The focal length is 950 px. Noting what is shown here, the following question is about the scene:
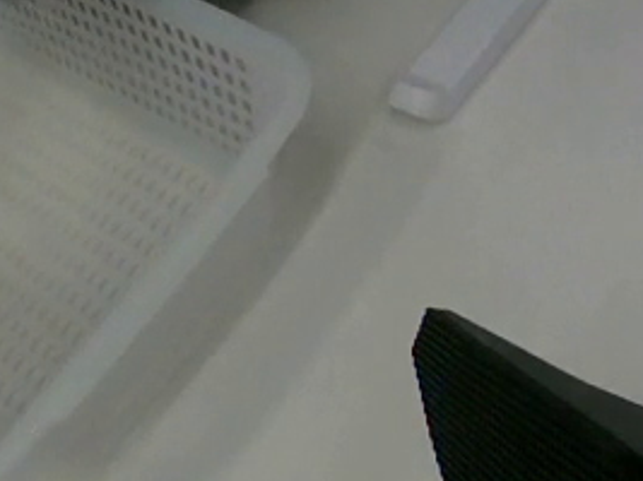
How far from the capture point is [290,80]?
43.5 centimetres

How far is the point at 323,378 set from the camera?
475 millimetres

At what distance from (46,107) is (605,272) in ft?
1.141

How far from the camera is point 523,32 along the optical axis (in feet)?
1.816

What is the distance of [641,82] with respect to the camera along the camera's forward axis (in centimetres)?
52.3

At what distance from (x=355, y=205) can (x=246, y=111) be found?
0.079m

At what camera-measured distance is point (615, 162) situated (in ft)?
1.655

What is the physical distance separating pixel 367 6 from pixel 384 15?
0.045 ft

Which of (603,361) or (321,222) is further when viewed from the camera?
(321,222)

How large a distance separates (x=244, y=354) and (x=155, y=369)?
48 millimetres

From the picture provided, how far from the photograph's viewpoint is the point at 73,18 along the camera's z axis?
0.542m

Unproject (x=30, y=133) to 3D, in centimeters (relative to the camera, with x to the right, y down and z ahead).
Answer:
(-18.8, -6.9, 58.8)

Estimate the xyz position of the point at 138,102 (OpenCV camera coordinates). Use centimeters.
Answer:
(-11.0, -8.4, 56.0)

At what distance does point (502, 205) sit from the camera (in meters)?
0.504

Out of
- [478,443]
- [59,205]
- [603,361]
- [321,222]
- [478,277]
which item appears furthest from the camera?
[59,205]

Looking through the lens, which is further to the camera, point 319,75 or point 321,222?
point 319,75

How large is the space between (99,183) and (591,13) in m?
0.295

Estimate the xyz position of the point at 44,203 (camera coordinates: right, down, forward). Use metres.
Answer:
(-0.169, -0.023, 0.559)

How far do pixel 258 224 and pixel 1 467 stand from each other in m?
0.206

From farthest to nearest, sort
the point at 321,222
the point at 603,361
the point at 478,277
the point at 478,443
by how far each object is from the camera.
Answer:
the point at 321,222, the point at 478,277, the point at 603,361, the point at 478,443

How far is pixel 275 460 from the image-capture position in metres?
0.460

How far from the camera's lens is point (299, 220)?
1.713ft

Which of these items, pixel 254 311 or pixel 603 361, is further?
pixel 254 311
